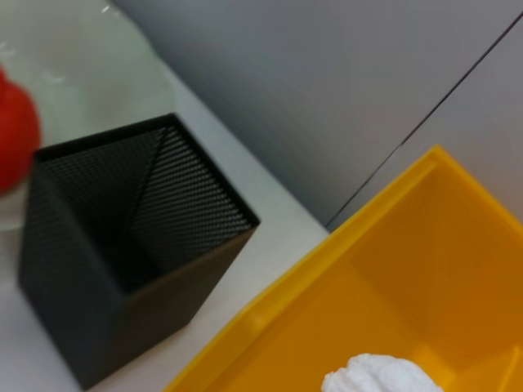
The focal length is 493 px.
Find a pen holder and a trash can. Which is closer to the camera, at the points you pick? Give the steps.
Pen holder: pixel (123, 261), depth ≈ 30.0 cm
Trash can: pixel (392, 310), depth ≈ 36.9 cm
Comparison: 30.0 < 36.9
Closer: pen holder
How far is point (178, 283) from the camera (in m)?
0.21
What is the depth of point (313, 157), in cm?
42.5
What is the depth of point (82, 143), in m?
0.21
